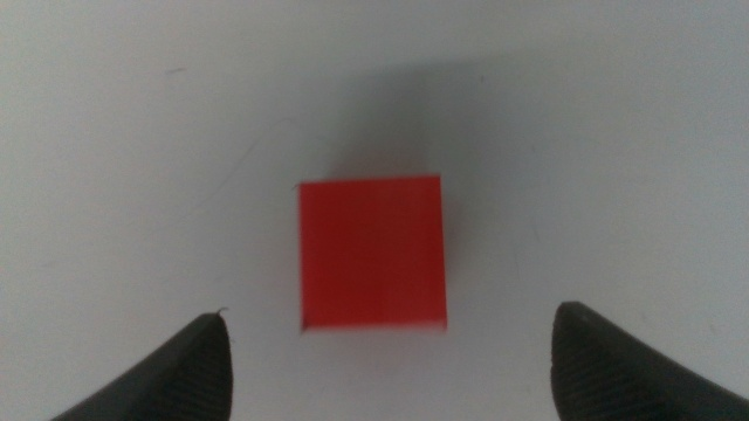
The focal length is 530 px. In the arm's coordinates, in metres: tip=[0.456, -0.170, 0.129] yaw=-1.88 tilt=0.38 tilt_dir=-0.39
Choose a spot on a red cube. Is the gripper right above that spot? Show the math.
Red cube: pixel (370, 220)
Where the gripper would land: (382, 305)
Offset right in the image ≈ -0.003 m
Offset up in the image ≈ 0.029 m
Image right, in the arm's axes = (cos(yaw), sin(yaw)) = (cos(-1.88), sin(-1.88)) = (-0.304, -0.953)
Image up, in the arm's axes = (-sin(yaw), cos(yaw)) = (0.953, -0.304)
Move = offset right × image right + offset up × image up = -0.003 × (-0.304, -0.953) + 0.029 × (0.953, -0.304) = (0.029, -0.006) m
Goal = tip + move = (0.456, -0.170) + (0.029, -0.006) = (0.485, -0.176) m
Distance to move = √(0.029² + (-0.006)²) = 0.030 m
Lined up (within 0.02 m)? 0.030 ≥ 0.02, so no
